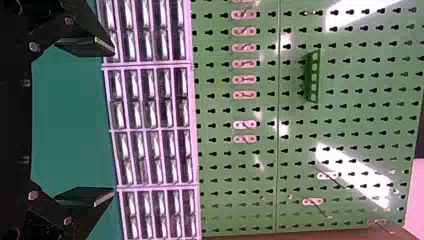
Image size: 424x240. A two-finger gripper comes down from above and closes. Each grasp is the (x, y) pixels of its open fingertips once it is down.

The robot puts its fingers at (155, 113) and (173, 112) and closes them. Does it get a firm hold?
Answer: No

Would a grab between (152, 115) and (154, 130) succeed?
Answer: No

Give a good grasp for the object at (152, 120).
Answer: [[146, 113], [160, 112]]

